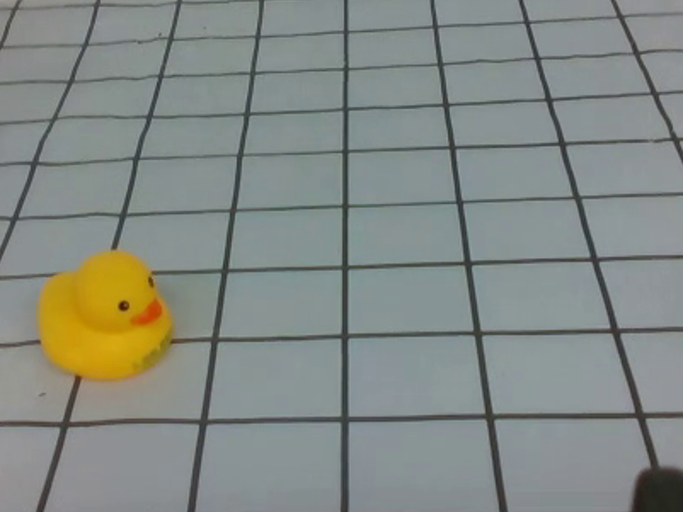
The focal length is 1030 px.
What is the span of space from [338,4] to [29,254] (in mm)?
227

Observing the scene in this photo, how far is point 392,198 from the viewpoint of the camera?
41.2 centimetres

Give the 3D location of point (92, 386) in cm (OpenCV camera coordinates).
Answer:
(-8.2, 4.4, 33.7)

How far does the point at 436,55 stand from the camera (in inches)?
19.46

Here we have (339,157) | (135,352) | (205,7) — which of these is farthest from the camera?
(205,7)

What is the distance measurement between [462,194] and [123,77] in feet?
0.581

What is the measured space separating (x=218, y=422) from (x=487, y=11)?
0.948 feet

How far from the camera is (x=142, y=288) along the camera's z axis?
32.8 cm

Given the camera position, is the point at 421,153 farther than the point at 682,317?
Yes

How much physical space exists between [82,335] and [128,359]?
0.66 inches

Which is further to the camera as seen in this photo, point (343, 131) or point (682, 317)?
point (343, 131)

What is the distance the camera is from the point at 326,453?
0.316 metres

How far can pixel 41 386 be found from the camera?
0.337m

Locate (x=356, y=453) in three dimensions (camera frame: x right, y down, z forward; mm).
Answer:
(5, 61, 316)

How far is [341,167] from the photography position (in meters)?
0.428

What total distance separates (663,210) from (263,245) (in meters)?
0.154

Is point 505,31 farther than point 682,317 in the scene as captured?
Yes

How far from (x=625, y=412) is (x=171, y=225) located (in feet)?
0.596

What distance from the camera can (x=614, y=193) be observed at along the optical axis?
1.350 feet

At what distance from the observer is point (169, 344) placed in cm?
35.1

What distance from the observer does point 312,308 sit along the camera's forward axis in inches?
14.37

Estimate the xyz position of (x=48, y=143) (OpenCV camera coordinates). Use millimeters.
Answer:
(-128, -49, 443)

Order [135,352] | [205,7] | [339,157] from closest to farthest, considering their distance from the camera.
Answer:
1. [135,352]
2. [339,157]
3. [205,7]
